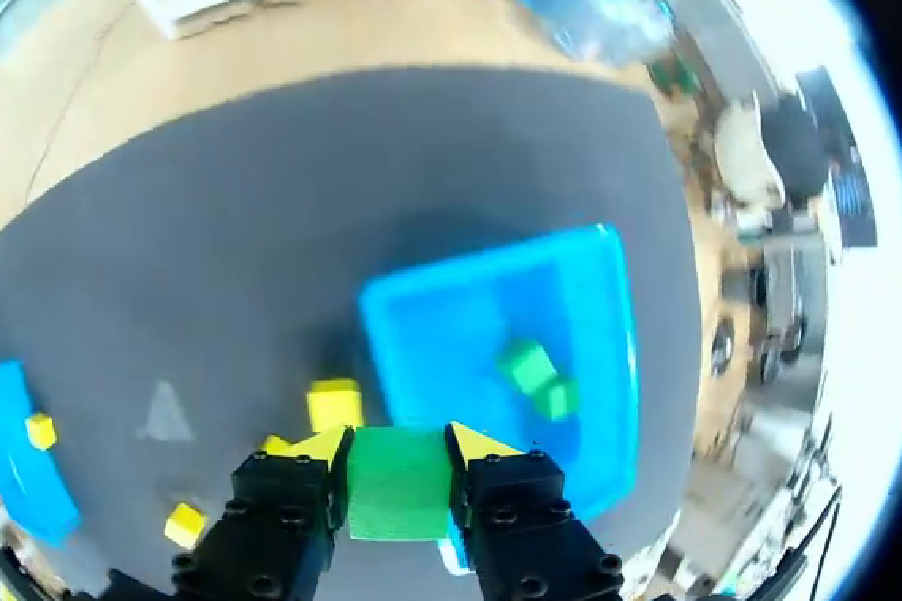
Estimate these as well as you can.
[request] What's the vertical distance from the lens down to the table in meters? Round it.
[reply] 0.24 m
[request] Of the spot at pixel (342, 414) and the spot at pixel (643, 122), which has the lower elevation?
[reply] the spot at pixel (643, 122)
